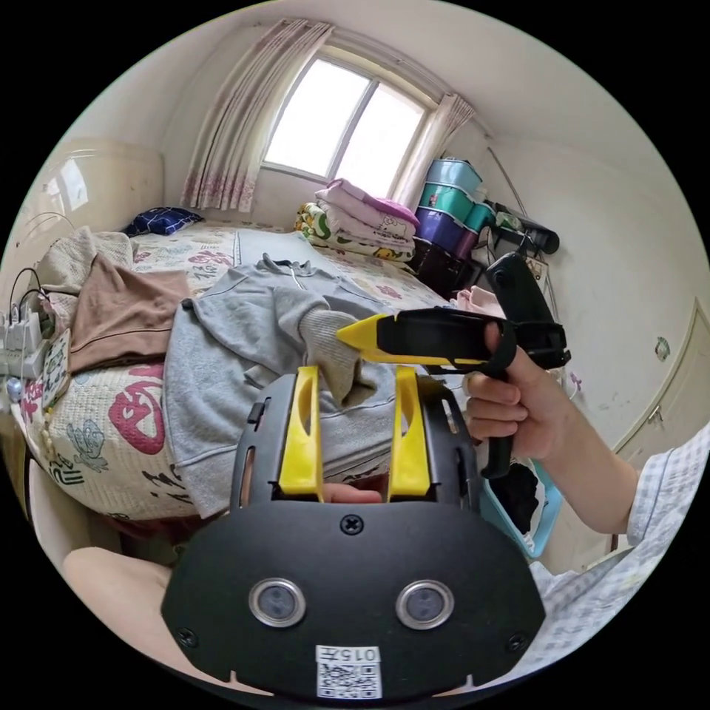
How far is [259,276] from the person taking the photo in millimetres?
763

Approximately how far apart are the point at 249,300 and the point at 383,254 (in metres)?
1.747

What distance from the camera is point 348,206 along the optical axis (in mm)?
1535

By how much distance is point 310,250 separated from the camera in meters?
1.466

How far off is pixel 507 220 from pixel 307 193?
2.487m

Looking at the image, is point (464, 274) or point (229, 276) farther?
point (464, 274)

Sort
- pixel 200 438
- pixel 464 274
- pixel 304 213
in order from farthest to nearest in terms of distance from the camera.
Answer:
pixel 464 274 > pixel 304 213 > pixel 200 438

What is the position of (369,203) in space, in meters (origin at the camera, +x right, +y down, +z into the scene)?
(0.117, -1.429, 1.554)

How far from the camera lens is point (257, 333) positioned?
0.499 meters

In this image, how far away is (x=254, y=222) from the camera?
190.7cm

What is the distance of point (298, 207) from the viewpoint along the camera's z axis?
2004 mm

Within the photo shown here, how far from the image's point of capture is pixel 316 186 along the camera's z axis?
6.285ft

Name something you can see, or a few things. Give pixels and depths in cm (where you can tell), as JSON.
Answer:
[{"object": "bed", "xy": [96, 422]}, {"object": "garment", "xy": [122, 315]}, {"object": "hoodie", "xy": [243, 347], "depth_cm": 45.1}]

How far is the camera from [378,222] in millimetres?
1696

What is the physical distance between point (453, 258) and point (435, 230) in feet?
1.646

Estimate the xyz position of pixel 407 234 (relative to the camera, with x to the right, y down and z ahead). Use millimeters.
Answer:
(531, -1313, 1872)

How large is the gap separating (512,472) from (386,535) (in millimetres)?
1256

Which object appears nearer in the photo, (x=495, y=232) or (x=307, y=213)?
(x=307, y=213)
